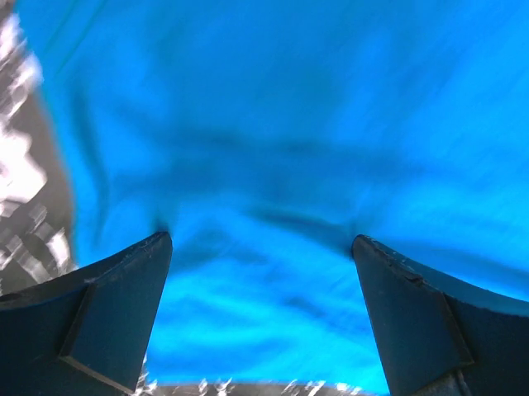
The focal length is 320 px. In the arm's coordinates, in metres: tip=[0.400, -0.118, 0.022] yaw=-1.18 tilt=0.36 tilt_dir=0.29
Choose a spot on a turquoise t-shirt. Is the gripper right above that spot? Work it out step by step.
Turquoise t-shirt: at (270, 131)
Going straight down, the gripper lands at: (261, 228)
Error right in the picture: about 0.004 m
Error up in the picture: about 0.049 m
Picture right, in the arm's axes = (cos(yaw), sin(yaw)) = (cos(-1.18), sin(-1.18)) = (0.381, -0.925)
Picture up, in the arm's axes = (-sin(yaw), cos(yaw)) = (0.925, 0.381)
Move = error right * picture right + error up * picture up = 0.004 * (0.381, -0.925) + 0.049 * (0.925, 0.381) = (0.047, 0.015) m
Target = tip + move = (0.400, -0.118) + (0.047, 0.015) = (0.447, -0.103) m
Length of the move = sqrt(0.047^2 + 0.015^2) = 0.049 m
Lined up (within 0.02 m)? 0.049 >= 0.02, so no
